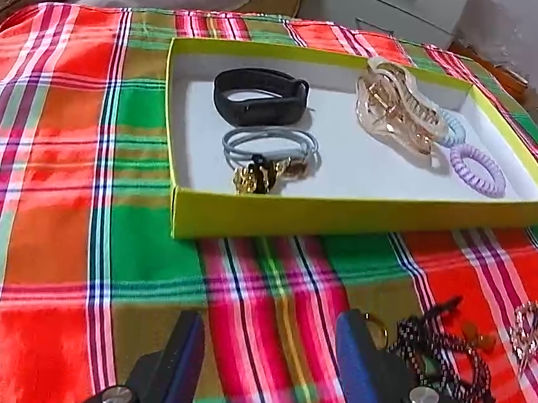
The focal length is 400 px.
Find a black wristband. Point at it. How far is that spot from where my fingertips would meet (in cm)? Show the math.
Where the fingertips would meet: pixel (267, 321), depth ≈ 13.1 cm
Black wristband: pixel (282, 110), depth ≈ 25.2 cm
Ahead = object depth - fingertip depth = 25.2 - 13.1 = 12.1 cm
Right of the fingertips ≈ 1.0 cm
Down from the fingertips ≈ -10.4 cm
Straight-line distance = √(ahead² + right² + down²) = √(12.1² + 1.0² + (-10.4)²) = 16.0 cm
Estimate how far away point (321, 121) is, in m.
0.276
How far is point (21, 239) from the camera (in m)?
0.165
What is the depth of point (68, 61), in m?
0.254
